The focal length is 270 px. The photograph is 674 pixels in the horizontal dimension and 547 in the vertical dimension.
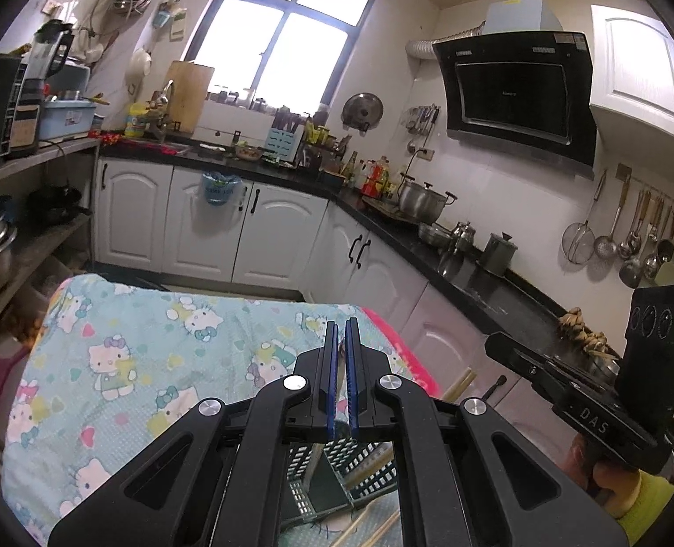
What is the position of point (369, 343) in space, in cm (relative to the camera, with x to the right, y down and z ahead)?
(7.3, 15.7, 59.4)

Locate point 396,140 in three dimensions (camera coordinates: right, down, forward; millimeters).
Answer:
(437, -968, 1778)

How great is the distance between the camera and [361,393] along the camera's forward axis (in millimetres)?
77

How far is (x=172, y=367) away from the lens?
13.68 inches

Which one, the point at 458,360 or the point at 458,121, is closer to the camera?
the point at 458,360

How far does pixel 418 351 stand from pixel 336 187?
111.3cm

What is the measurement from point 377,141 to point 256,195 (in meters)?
1.079

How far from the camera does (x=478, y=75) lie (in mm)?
889

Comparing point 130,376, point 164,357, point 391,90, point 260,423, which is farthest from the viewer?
point 391,90

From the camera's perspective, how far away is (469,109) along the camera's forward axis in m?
1.075

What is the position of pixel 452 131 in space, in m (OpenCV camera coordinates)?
(0.649, -0.791, 1.271)

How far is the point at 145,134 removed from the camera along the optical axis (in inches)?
46.17

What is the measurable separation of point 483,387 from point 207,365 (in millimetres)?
590

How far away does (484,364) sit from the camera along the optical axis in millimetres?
547

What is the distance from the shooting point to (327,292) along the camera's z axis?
1293 millimetres

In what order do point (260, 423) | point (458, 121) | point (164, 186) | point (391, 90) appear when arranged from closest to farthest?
point (260, 423) < point (164, 186) < point (458, 121) < point (391, 90)

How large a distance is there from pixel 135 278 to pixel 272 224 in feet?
2.666

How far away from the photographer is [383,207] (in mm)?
1104

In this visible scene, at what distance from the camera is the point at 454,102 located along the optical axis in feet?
3.750

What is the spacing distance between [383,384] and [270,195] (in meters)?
1.294

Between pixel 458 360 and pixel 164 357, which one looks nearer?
pixel 164 357

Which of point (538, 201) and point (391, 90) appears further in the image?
point (391, 90)

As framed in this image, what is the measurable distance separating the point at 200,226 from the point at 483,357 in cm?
127.3
